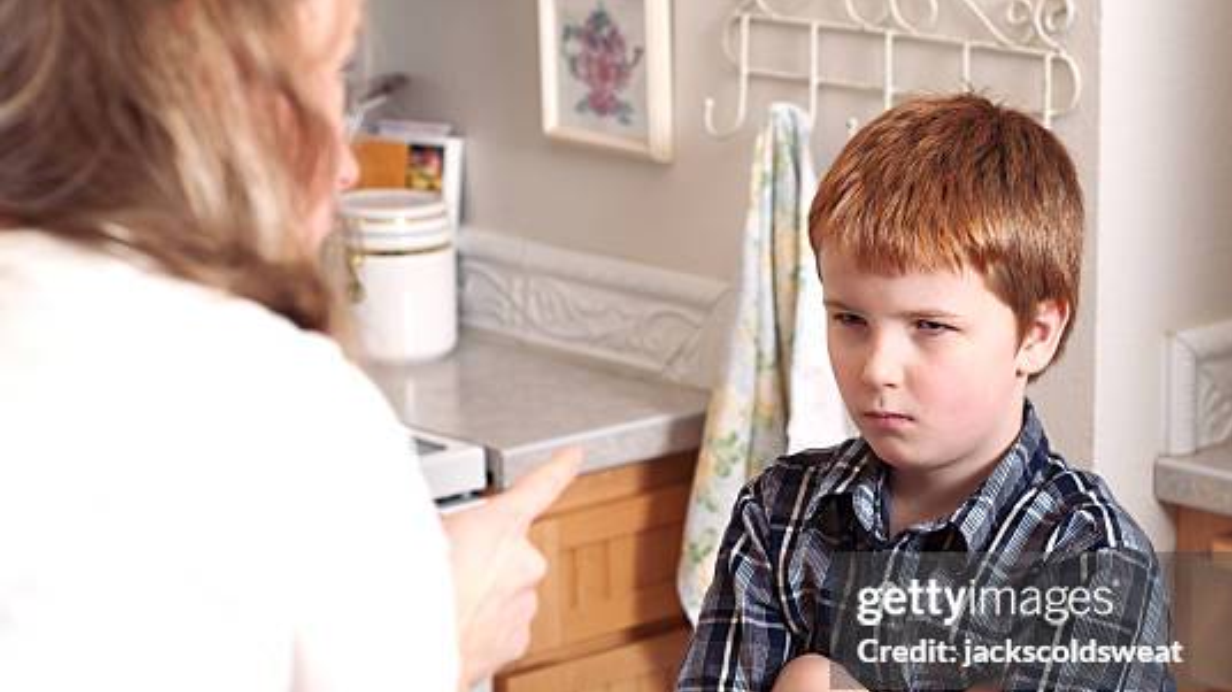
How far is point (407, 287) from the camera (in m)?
2.693
